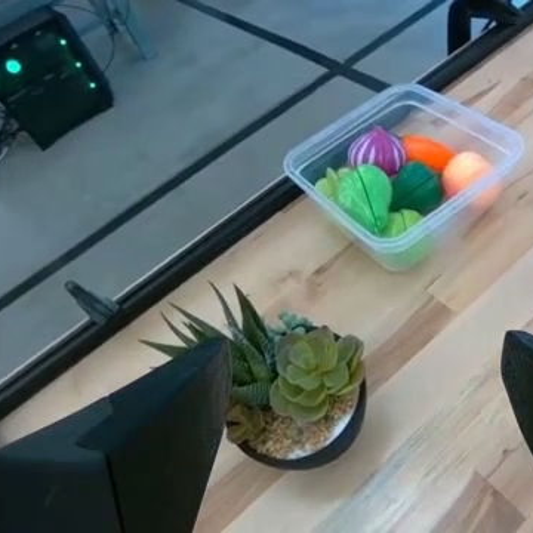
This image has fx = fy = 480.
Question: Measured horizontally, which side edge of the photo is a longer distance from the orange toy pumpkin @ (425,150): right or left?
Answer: Left

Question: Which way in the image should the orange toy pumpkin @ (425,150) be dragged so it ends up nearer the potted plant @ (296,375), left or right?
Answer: Left

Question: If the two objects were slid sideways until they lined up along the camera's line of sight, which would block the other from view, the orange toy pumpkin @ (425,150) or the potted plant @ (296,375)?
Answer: The potted plant

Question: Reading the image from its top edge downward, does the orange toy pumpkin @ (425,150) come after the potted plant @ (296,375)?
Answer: No

